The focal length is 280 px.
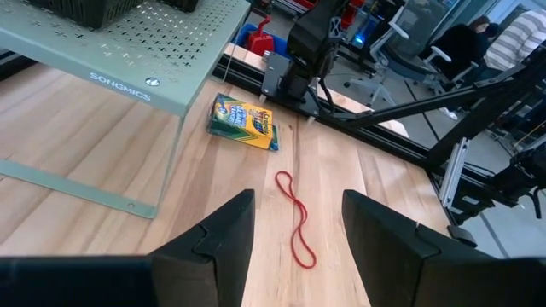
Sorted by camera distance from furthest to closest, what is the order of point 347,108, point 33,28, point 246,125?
point 347,108 → point 246,125 → point 33,28

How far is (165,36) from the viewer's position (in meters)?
0.251

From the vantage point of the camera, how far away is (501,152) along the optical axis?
3.539 m

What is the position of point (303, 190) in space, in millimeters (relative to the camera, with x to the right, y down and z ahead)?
(42, 52, 416)

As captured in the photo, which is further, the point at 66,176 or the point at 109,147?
the point at 109,147

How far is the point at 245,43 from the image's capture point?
2.014m

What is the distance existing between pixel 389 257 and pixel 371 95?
3.357 meters

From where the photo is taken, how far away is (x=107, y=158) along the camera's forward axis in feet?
1.030

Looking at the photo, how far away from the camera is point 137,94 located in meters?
0.191

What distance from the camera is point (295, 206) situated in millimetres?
385

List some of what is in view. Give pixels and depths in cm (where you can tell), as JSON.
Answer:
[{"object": "wooden tabletop", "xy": [77, 162], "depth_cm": 29.5}, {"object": "thin red rubber band", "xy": [304, 213]}]

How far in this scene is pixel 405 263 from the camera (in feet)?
0.209

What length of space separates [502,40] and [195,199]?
3201mm

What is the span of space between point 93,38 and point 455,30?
3.760m

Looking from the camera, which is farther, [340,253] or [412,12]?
[412,12]

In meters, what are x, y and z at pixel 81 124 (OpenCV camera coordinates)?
(-0.234, -0.039, 0.331)

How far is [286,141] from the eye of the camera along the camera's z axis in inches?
19.04

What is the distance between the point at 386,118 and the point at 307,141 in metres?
0.181
